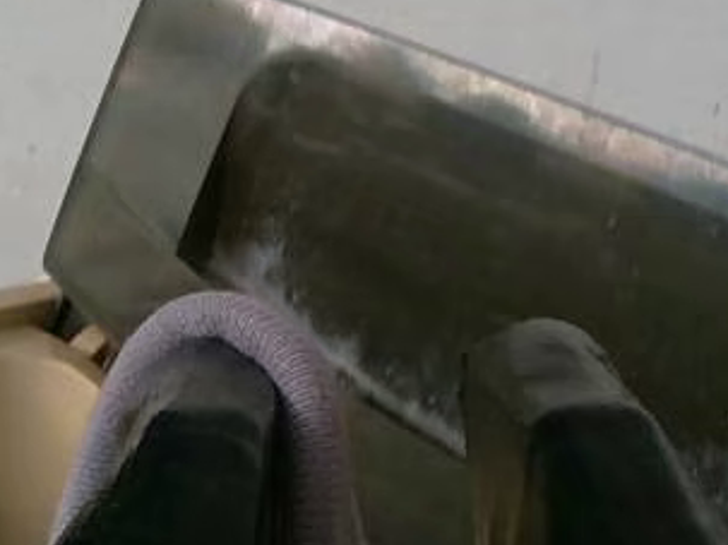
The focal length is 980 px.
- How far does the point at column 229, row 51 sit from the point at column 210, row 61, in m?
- It's about 0.008 m.
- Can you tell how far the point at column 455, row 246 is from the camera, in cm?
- Looks like 33.7 cm.
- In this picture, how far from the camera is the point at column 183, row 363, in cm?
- 8.5 cm, roughly.
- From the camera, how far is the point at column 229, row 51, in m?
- The camera is 0.359 m from the point at column 229, row 51.
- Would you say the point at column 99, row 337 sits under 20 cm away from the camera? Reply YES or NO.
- NO.
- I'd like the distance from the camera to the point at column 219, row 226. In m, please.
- I'd say 0.359 m.
